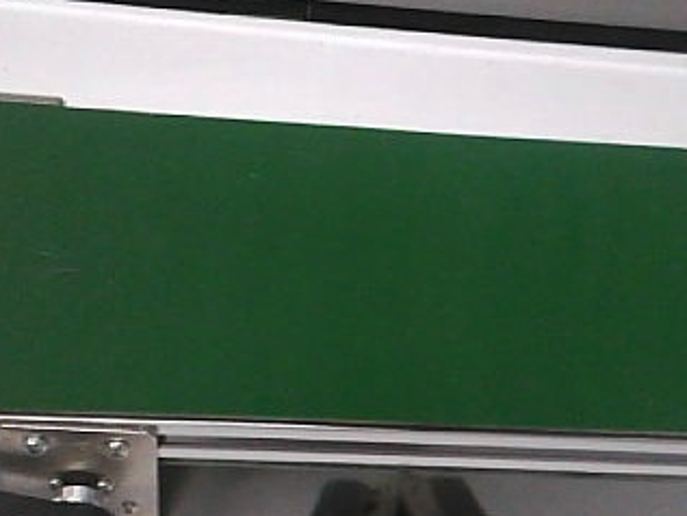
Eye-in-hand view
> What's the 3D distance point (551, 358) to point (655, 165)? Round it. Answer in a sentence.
Point (551, 358) and point (655, 165) are 12 cm apart.
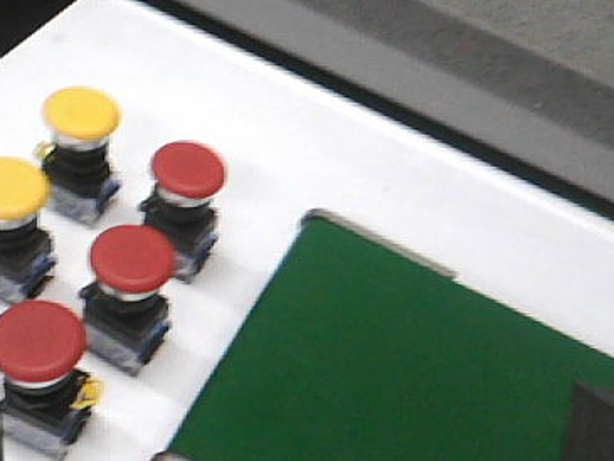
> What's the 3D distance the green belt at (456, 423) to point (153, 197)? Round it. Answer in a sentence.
The green belt at (456, 423) and point (153, 197) are 19 cm apart.
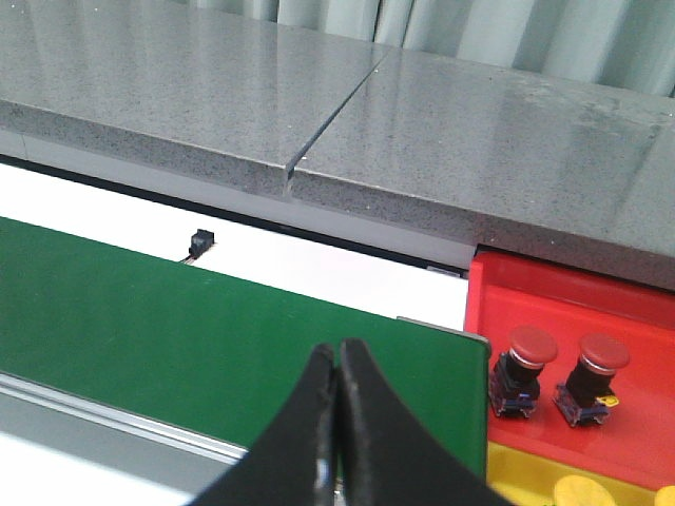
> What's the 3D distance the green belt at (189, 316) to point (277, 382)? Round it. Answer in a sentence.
The green belt at (189, 316) and point (277, 382) are 9 cm apart.
